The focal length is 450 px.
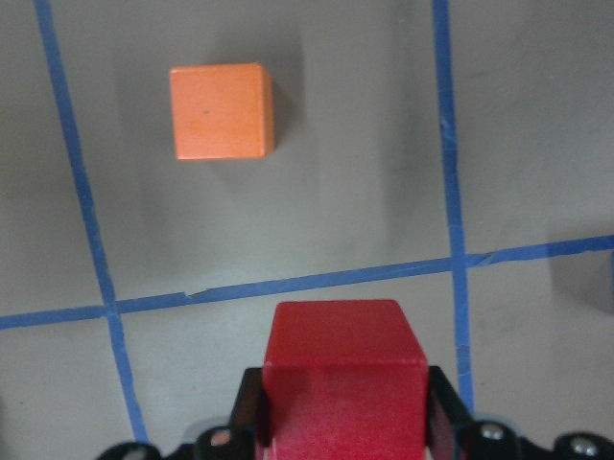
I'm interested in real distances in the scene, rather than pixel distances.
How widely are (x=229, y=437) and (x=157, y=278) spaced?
221 millimetres

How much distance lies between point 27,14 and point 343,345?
0.947 feet

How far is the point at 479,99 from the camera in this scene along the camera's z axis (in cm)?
28.1

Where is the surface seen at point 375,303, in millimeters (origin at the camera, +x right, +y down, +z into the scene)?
(26, 28, 171)

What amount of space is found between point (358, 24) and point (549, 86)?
126 mm

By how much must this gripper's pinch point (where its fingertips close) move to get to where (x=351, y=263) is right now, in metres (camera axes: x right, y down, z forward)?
(0.018, -0.035, 0.147)

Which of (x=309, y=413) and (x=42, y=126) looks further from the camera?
(x=42, y=126)

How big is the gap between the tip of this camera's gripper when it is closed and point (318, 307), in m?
0.031

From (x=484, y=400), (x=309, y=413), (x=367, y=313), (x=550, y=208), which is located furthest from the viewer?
(x=484, y=400)

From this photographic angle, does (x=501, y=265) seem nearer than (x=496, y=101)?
No

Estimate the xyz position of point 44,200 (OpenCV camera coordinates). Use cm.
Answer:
(-18.0, -2.0, 30.3)

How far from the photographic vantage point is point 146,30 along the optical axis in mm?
277

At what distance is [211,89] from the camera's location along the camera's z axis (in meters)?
0.237

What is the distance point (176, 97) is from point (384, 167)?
135 millimetres

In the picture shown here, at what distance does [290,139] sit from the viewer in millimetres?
290

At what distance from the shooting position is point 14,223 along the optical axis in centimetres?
30.7

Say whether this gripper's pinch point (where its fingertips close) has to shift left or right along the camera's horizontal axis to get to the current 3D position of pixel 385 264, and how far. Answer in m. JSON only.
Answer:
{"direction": "right", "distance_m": 0.041}

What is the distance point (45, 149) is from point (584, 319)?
0.386 meters

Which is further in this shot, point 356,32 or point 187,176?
point 187,176

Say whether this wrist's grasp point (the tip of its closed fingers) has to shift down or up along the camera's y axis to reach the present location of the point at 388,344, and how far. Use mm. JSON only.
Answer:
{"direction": "up", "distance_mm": 22}

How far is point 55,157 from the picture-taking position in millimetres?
296

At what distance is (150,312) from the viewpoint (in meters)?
0.319

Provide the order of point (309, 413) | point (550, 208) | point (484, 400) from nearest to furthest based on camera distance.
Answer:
point (309, 413)
point (550, 208)
point (484, 400)

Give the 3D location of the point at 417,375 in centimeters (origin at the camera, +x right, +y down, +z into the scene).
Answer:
(3.2, 4.2, 12.9)

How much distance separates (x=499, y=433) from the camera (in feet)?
0.354

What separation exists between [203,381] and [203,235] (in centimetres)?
11.2

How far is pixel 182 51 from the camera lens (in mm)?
279
